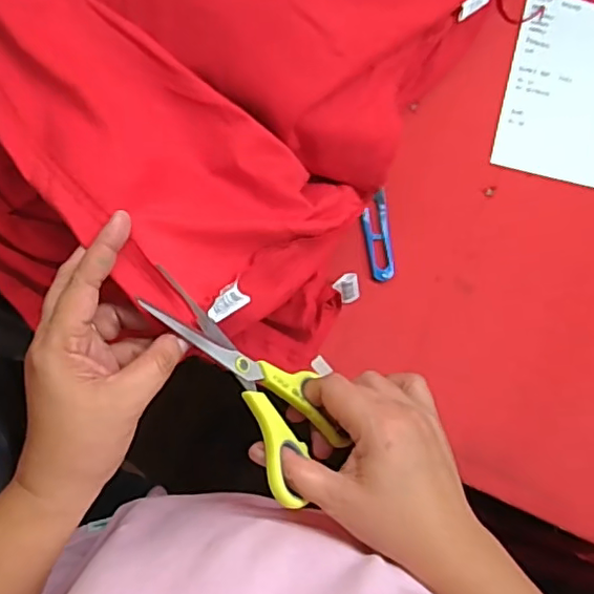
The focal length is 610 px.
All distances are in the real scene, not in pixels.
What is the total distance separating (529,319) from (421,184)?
169 mm

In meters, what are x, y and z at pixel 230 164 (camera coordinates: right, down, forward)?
(-0.054, -0.099, 0.465)

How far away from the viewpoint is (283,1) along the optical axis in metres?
0.441

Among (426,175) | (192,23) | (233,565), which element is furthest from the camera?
(426,175)

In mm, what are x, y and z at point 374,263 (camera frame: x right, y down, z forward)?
(66, -28, 573)

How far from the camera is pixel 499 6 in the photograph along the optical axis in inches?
23.65

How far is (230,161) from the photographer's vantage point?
1.525 feet

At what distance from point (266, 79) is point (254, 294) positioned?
0.529ft

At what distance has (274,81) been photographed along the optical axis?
1.528 feet

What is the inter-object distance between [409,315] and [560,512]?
0.812 ft

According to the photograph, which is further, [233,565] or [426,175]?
[426,175]

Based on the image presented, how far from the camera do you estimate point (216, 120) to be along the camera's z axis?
1.515 ft

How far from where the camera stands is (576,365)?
62.6 centimetres

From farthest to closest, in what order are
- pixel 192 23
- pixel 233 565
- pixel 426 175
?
1. pixel 426 175
2. pixel 192 23
3. pixel 233 565

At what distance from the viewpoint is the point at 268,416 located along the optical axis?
1.269ft

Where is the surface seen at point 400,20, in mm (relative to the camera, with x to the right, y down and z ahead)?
(73, -206, 486)

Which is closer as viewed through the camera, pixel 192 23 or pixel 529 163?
pixel 192 23

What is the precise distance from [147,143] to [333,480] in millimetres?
269

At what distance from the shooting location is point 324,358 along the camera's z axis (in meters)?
0.571

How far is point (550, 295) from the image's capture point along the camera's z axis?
24.27 inches

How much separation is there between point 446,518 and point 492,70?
0.419 metres

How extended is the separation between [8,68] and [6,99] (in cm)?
2.5

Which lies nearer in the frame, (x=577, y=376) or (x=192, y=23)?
(x=192, y=23)
